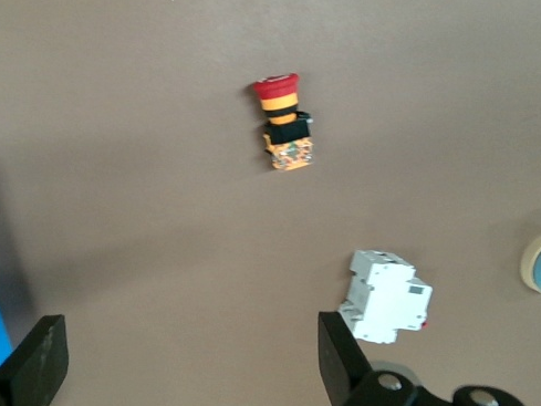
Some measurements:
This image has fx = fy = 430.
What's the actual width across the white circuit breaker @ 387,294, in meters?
0.072
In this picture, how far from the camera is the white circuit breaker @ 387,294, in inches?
15.2
